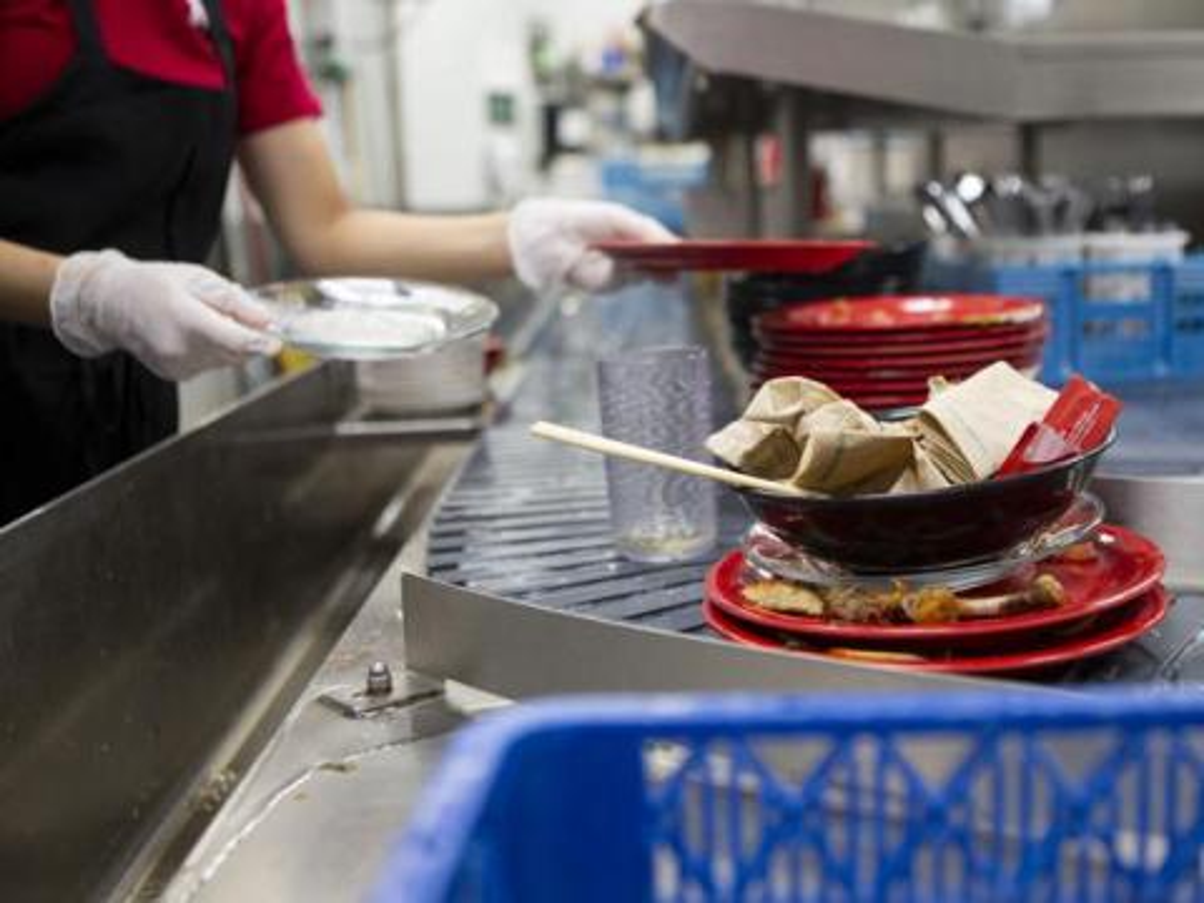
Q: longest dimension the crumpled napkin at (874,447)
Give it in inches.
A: My estimate is 7.7 in.
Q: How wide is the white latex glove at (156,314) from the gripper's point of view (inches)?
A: It measures about 3.2 in.
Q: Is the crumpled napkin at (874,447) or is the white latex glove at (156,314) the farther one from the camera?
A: I'd go with the white latex glove.
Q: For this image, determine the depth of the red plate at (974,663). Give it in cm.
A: Somewhere near 104.9 cm.
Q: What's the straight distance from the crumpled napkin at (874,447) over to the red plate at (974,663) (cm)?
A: I'd say 13.2 cm.
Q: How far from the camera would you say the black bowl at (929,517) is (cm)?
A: Somewhere near 109.1 cm.
